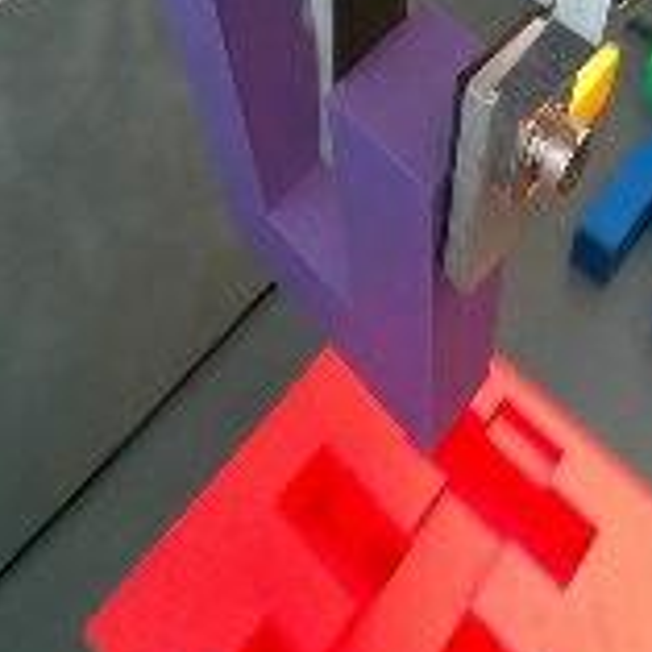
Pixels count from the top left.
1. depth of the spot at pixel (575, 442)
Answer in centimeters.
It's about 34.4 cm away.
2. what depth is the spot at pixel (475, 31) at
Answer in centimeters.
It's about 56.6 cm away.
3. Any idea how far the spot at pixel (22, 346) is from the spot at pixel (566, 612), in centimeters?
My estimate is 32.8 cm.
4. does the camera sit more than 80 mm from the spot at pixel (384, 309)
Yes.
